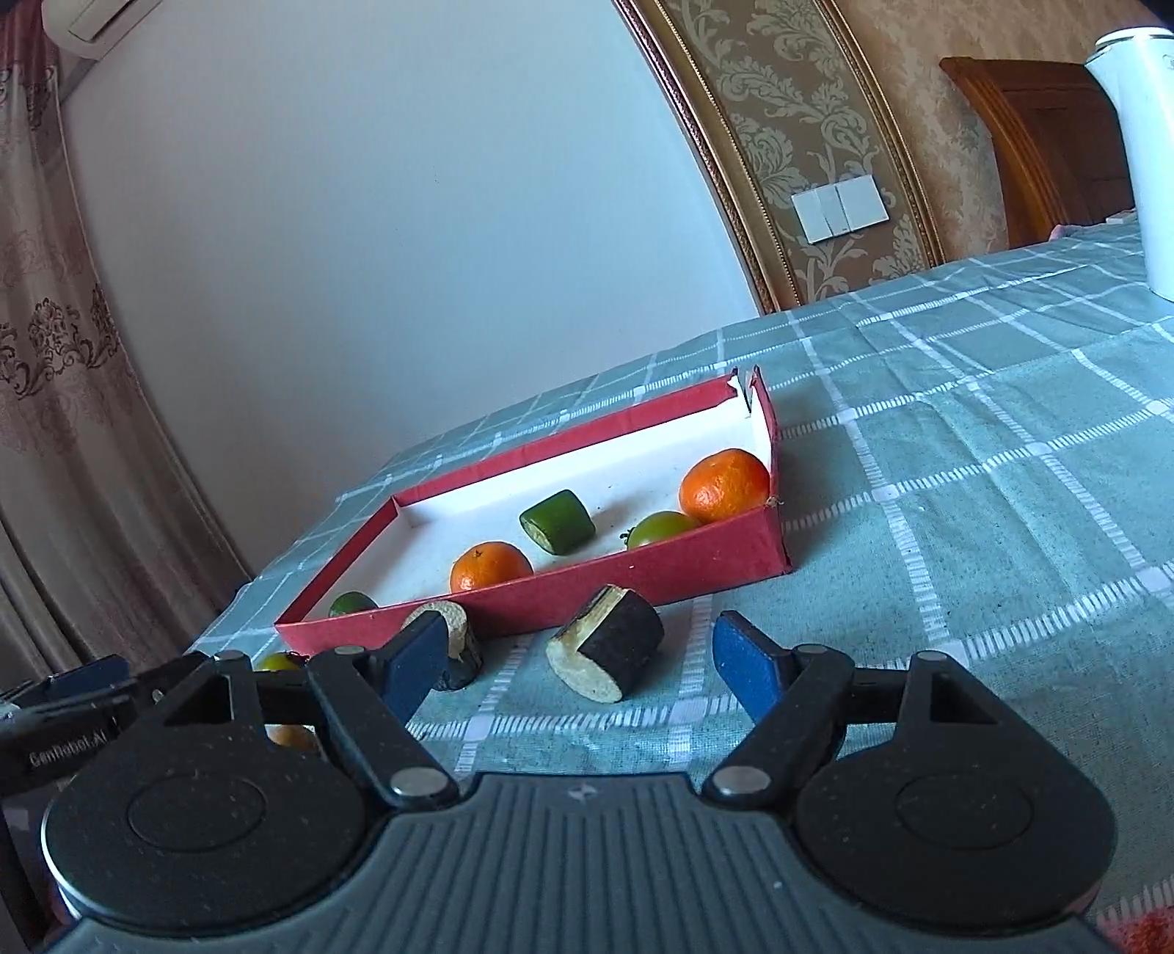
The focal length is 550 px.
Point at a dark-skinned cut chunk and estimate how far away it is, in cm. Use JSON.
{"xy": [608, 652], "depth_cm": 18.7}
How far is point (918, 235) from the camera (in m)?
0.783
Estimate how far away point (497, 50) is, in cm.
74.0
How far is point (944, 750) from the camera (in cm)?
5.4
